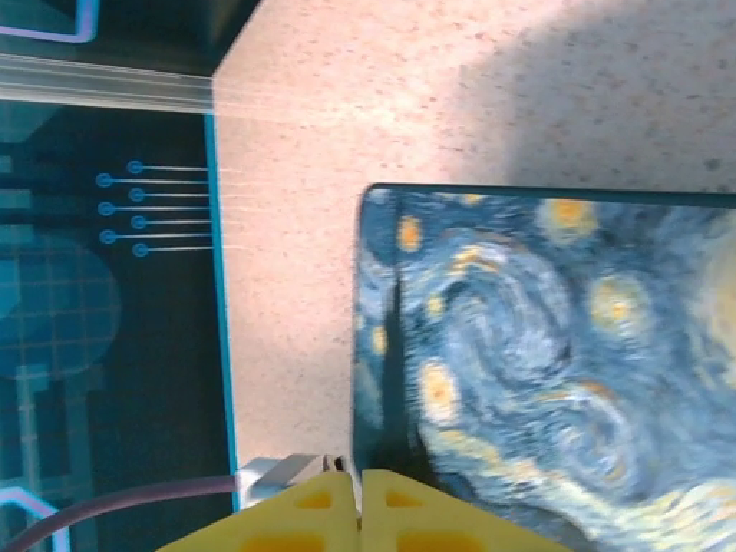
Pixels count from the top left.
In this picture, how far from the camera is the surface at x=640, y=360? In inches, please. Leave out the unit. 5.2
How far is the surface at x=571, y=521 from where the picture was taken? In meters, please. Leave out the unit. 0.142
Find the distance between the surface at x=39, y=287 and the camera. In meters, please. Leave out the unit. 0.677
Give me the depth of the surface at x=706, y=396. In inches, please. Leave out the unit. 4.8
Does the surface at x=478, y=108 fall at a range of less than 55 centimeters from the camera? Yes
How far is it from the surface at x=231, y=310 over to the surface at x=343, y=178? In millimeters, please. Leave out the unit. 339
